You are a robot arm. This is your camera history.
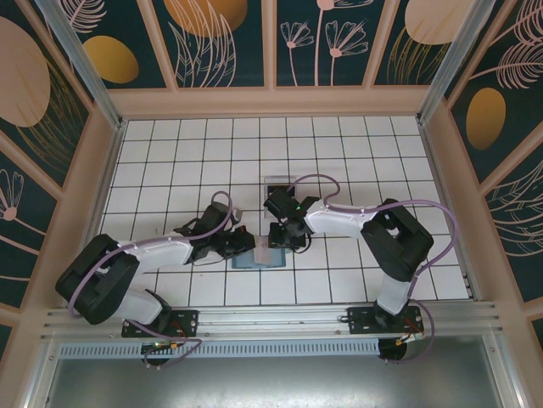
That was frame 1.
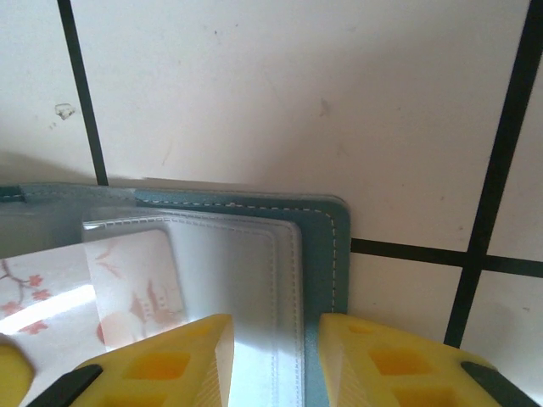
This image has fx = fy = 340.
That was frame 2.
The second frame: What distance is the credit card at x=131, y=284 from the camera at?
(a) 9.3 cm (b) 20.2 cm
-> a
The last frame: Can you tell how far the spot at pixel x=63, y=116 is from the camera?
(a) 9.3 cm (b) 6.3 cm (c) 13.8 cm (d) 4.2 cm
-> a
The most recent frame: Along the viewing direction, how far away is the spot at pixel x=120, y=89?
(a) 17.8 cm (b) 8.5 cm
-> b
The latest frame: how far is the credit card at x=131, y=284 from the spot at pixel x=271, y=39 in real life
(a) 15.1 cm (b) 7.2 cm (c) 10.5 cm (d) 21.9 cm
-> b
